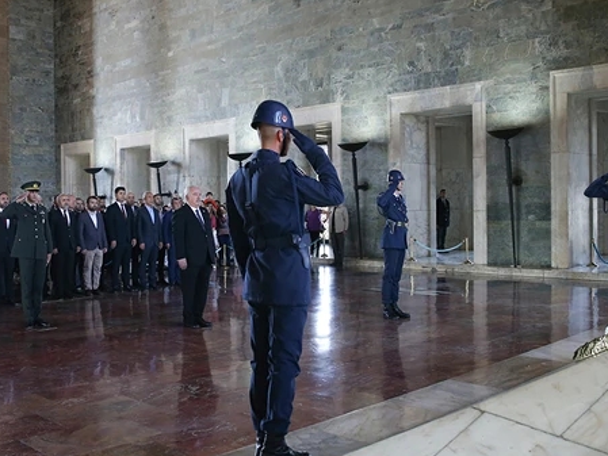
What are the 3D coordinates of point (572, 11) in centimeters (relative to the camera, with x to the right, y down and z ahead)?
(461, -373, 1259)

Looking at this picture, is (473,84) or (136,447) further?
(473,84)

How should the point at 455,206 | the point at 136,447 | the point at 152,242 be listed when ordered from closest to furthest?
the point at 136,447, the point at 152,242, the point at 455,206

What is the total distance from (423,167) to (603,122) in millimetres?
4421

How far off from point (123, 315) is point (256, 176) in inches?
237

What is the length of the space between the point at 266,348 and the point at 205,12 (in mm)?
16357

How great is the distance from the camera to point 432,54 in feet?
47.4

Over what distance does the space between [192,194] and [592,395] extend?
19.4ft

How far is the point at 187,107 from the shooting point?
19.2 meters

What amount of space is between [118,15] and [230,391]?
18.3 meters

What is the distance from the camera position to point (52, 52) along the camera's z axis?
23.4 meters

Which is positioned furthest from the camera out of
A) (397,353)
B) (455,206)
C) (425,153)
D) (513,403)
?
(455,206)

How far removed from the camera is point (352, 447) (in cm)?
391

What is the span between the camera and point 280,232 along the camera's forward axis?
363 cm

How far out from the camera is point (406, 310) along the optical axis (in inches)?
368

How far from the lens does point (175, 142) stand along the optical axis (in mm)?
19662

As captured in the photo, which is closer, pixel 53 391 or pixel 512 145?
pixel 53 391

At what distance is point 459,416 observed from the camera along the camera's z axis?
3.01 m

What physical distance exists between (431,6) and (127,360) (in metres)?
10.6

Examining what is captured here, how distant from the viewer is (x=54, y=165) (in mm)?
23454

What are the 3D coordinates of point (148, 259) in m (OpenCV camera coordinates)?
(-2.71, 0.54, 12.19)

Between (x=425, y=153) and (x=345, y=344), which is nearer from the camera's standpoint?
(x=345, y=344)

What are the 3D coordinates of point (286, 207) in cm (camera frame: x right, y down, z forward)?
(-9, -10, 364)
